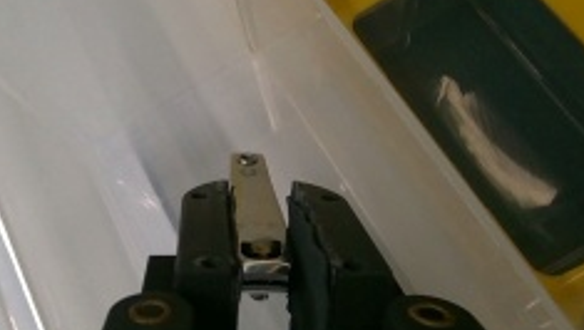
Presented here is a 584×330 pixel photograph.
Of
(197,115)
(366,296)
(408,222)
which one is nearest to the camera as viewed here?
(366,296)

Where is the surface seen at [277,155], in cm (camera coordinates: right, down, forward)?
(-0.6, -0.4, 20.2)

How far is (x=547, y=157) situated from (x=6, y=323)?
19.0cm

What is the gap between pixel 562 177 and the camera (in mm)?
178

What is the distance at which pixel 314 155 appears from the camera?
0.201 m

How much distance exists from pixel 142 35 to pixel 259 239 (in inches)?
6.17

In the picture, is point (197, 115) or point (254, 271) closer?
point (254, 271)

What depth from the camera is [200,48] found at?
0.219 metres

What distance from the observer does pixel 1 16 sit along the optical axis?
0.120 m

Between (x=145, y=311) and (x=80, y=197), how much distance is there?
14.5 cm

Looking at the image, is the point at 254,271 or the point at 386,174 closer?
the point at 254,271

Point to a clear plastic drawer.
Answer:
[53, 112]

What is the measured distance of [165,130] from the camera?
20.6 centimetres

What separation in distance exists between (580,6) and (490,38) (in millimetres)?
117

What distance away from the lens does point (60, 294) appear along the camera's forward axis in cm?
18.4

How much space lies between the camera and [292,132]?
0.205 metres

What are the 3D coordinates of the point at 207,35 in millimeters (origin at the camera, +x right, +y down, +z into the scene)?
(-35, -53, 221)

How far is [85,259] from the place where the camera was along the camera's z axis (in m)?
0.189
